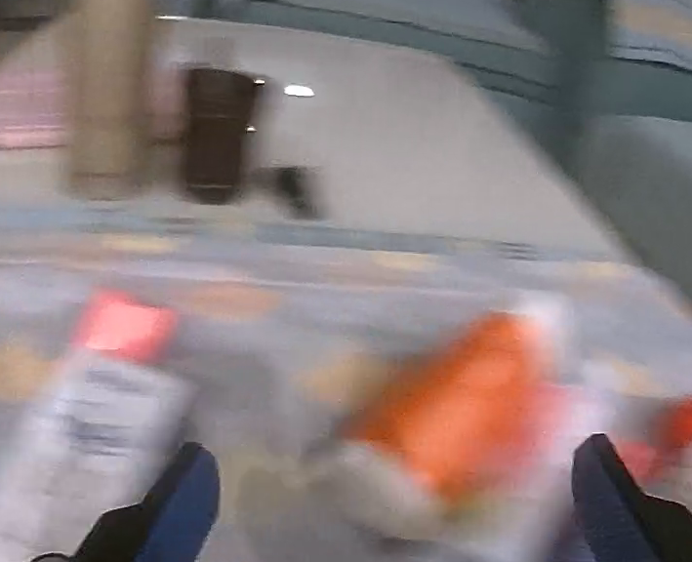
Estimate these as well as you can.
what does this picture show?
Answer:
a blurry view past two dark gripper fingers of some packages, including an orange and white one, with a pale floor and a dark brown object in the background.
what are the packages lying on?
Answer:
a patterned, mostly grey fabric surface
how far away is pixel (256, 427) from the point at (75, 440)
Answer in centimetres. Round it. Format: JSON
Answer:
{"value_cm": 10}
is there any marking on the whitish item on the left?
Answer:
yeah, it has some dark, blurry print that can't be read.
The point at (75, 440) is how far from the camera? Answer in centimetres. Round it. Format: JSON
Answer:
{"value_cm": 22}
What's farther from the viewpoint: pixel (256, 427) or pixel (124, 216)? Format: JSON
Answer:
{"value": "pixel (124, 216)"}
